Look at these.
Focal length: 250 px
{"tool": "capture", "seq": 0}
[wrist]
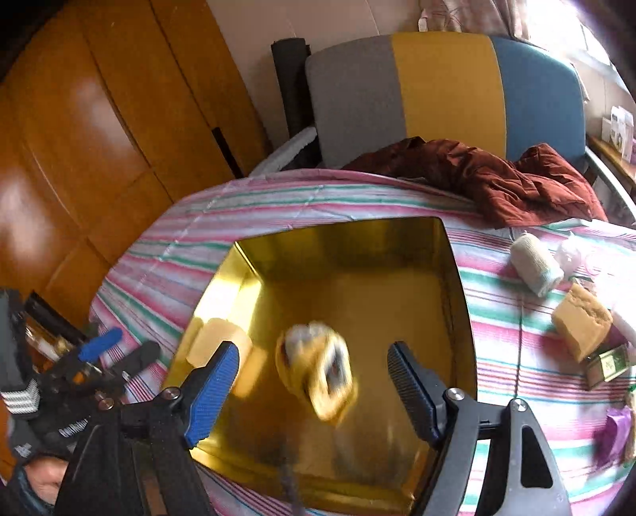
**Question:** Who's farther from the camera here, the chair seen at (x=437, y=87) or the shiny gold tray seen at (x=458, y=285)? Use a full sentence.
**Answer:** Of the chair seen at (x=437, y=87) and the shiny gold tray seen at (x=458, y=285), the more remote from the camera is the chair.

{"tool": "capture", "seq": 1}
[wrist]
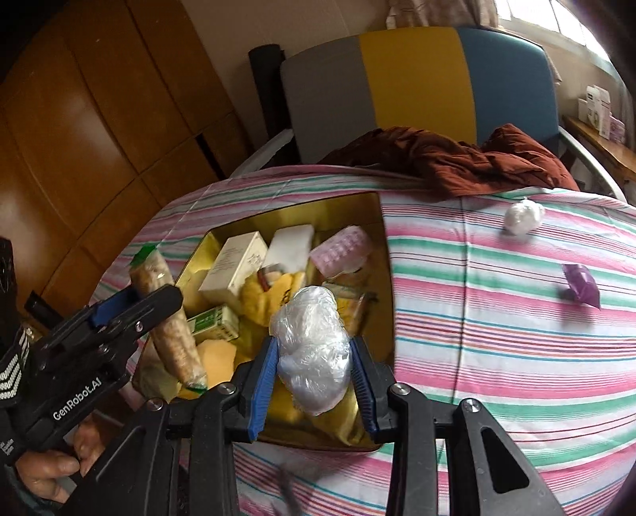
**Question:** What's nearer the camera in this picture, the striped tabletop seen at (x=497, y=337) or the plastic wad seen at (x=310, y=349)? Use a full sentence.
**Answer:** Looking at the striped tabletop seen at (x=497, y=337) and the plastic wad seen at (x=310, y=349), what sits nearer the lens is the plastic wad.

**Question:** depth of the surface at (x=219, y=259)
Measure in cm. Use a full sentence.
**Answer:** The range from the camera to the surface at (x=219, y=259) is 29.9 cm.

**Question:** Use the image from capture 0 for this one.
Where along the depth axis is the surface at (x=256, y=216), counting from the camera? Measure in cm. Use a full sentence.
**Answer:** The estimated depth of the surface at (x=256, y=216) from the camera is 47.4 cm.

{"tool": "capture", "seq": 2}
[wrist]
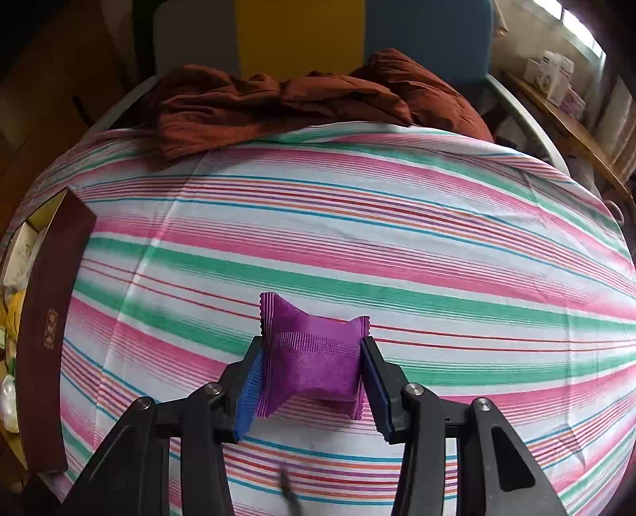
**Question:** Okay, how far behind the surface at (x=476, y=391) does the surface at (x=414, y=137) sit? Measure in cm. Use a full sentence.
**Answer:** The surface at (x=414, y=137) sits deeper in the scene than the surface at (x=476, y=391), by 7.7 cm.

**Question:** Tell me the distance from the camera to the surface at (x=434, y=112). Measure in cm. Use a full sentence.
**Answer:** The surface at (x=434, y=112) appears at a camera distance of 28.2 cm.

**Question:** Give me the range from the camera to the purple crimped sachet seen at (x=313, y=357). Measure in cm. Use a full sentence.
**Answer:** In camera coordinates, the purple crimped sachet seen at (x=313, y=357) has a depth of 9.5 cm.

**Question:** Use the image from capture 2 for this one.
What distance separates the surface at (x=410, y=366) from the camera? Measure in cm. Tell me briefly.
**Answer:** The surface at (x=410, y=366) sits 12.6 cm from the camera.

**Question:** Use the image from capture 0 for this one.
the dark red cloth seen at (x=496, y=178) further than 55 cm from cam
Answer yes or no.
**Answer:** No

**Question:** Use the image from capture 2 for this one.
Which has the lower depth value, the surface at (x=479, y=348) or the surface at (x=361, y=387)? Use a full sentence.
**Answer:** Of the surface at (x=479, y=348) and the surface at (x=361, y=387), the camera is closer to the surface at (x=361, y=387).

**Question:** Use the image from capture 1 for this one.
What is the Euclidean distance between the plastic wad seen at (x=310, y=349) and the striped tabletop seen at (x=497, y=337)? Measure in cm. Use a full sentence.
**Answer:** As the crow flies, the plastic wad seen at (x=310, y=349) to the striped tabletop seen at (x=497, y=337) is 18.9 cm.

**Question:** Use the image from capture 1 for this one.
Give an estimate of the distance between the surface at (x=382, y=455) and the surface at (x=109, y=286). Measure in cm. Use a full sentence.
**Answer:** distance from the surface at (x=382, y=455) to the surface at (x=109, y=286) is roughly 79.2 cm

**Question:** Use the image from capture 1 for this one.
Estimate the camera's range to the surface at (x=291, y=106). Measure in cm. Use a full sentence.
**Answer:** From the look of it, the surface at (x=291, y=106) is 86.3 cm from the camera.

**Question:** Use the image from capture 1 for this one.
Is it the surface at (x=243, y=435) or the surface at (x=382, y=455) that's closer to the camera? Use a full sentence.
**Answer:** Between the surface at (x=243, y=435) and the surface at (x=382, y=455), the one that comes first in depth is the surface at (x=243, y=435).

